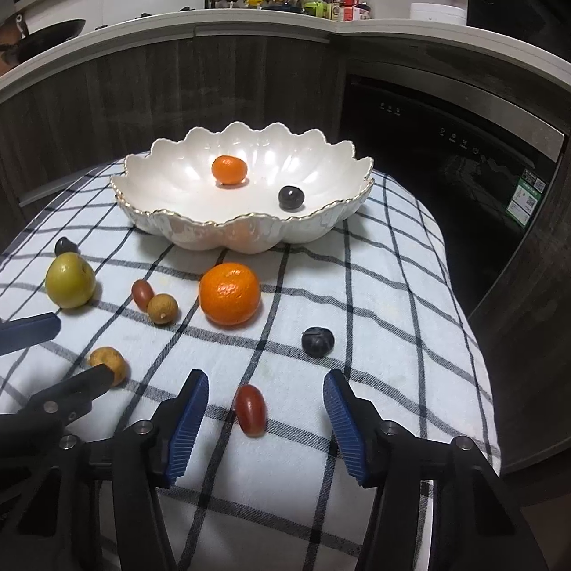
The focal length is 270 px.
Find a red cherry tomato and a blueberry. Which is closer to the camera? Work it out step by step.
Red cherry tomato: pixel (249, 410), depth ~ 14.1 cm
Blueberry: pixel (317, 340), depth ~ 17.5 cm
Comparison: 14.1 < 17.5
Answer: red cherry tomato
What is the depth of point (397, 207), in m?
0.32
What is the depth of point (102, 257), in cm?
24.7
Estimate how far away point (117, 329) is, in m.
0.19
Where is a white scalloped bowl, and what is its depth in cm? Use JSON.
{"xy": [183, 229], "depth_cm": 18.5}
